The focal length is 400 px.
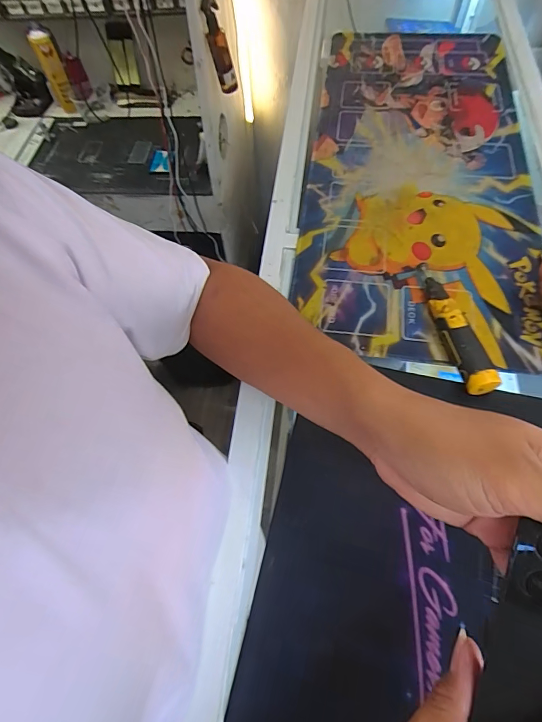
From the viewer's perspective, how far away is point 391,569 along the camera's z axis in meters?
0.333

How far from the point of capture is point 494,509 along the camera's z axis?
0.619 feet

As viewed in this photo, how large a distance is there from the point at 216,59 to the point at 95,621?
886mm

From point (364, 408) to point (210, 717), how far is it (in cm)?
26.6

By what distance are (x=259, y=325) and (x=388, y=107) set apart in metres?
0.511

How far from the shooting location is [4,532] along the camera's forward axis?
6.82 inches

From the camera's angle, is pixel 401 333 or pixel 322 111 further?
pixel 322 111

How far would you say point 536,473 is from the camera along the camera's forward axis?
7.27 inches

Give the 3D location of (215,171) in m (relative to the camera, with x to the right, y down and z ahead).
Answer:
(-0.127, -0.435, 0.912)

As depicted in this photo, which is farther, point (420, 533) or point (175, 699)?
point (420, 533)

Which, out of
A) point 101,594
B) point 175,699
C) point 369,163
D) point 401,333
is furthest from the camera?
point 369,163

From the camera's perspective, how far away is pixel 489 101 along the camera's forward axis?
62.0cm

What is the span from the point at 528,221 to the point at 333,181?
25.4 centimetres

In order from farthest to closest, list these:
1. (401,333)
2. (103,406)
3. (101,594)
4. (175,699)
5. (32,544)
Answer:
(401,333) > (175,699) > (103,406) > (101,594) > (32,544)

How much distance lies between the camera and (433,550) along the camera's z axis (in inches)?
13.72

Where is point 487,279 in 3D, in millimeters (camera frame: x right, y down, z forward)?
(254, -97, 475)

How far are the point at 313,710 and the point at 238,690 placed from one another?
0.188 feet

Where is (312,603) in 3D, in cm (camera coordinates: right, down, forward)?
(3.4, 19.9, 33.3)

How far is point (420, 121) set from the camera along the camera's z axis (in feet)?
1.979

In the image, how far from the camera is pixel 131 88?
105.1 centimetres

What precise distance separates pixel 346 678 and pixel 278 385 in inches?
8.73

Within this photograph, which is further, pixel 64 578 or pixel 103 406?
pixel 103 406

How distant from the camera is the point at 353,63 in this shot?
67.5cm
